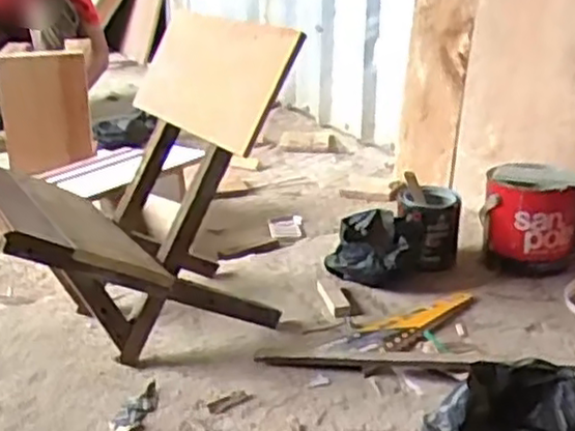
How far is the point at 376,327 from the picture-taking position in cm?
114.3

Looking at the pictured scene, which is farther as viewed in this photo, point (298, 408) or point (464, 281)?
point (464, 281)

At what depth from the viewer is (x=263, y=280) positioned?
129.5 centimetres

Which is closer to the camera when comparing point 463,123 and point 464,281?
point 464,281

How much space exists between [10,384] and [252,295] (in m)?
0.41

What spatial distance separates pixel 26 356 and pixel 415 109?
1.10m

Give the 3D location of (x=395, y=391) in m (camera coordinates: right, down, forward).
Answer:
(0.137, 0.224, 0.985)

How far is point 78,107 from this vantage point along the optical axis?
1849 mm

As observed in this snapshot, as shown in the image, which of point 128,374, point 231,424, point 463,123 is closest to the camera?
point 231,424

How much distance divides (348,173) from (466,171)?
16.12 inches

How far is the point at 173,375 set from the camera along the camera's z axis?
1025 millimetres

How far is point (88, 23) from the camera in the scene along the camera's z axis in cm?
206.7

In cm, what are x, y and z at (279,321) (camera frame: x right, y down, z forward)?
(-1.3, 16.2, 116.5)

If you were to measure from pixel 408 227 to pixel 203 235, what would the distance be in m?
0.53

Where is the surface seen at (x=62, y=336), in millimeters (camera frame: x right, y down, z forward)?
(-332, 178, 1112)

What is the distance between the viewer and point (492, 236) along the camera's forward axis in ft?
4.30

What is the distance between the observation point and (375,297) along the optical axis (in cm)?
123.8

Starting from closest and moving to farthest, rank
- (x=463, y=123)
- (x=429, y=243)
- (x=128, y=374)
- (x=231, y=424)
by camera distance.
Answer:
(x=231, y=424) < (x=128, y=374) < (x=429, y=243) < (x=463, y=123)

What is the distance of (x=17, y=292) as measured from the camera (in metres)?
1.34

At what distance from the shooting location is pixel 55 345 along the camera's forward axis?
3.576 feet

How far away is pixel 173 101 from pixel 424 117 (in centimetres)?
88.4

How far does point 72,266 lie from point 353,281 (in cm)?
52.8
